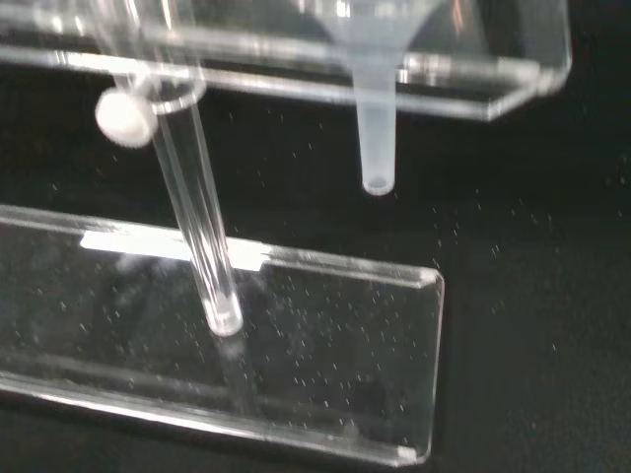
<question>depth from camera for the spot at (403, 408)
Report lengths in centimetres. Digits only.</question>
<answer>26.1</answer>
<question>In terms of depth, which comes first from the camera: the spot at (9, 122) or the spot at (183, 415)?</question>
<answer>spot at (183, 415)</answer>
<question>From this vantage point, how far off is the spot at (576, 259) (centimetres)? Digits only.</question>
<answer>31.5</answer>
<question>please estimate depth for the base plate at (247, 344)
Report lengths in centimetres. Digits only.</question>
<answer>28.1</answer>
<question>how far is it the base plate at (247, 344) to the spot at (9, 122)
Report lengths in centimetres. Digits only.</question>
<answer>22.7</answer>
